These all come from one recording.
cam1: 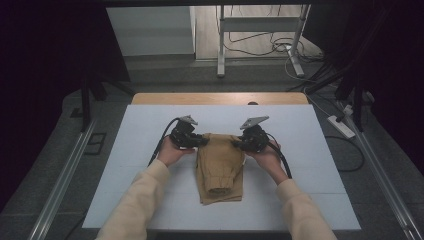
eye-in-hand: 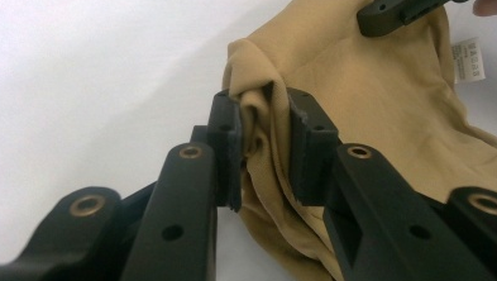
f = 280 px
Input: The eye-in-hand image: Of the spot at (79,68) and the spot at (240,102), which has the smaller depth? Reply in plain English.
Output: It's the spot at (240,102).
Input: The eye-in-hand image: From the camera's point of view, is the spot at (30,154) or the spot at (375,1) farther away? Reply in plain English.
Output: Farther: the spot at (375,1)
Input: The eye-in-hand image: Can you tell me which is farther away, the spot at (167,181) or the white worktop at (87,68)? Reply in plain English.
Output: The white worktop at (87,68) is deeper.
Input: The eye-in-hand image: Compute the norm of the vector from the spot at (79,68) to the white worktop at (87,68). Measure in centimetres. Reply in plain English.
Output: roughly 0.4 centimetres
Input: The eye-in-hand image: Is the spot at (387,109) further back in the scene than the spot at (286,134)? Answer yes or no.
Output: Yes
